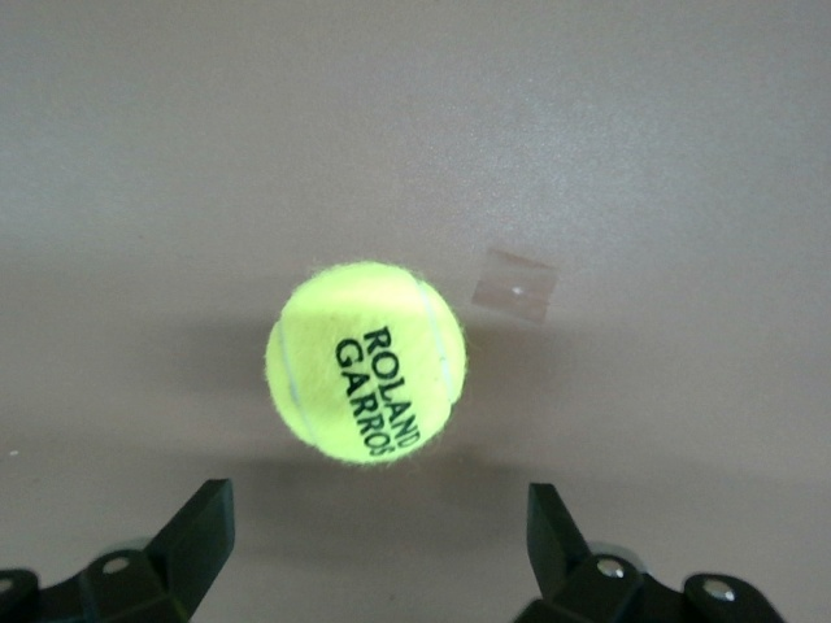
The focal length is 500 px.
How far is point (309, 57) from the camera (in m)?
0.199
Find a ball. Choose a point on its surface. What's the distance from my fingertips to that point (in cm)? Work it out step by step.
Where the fingertips would meet: pixel (385, 496), depth ≈ 16.4 cm
Ball: pixel (366, 362), depth ≈ 14.5 cm
Ahead = object depth − fingertip depth = 14.5 − 16.4 = -1.9 cm
Right of the fingertips ≈ -0.4 cm
Down from the fingertips ≈ -4.6 cm
Total distance = √(ahead² + right² + down²) = √((-1.9)² + (-0.4)² + (-4.6)²) = 5.0 cm
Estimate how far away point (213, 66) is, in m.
0.203
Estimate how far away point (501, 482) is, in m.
0.206
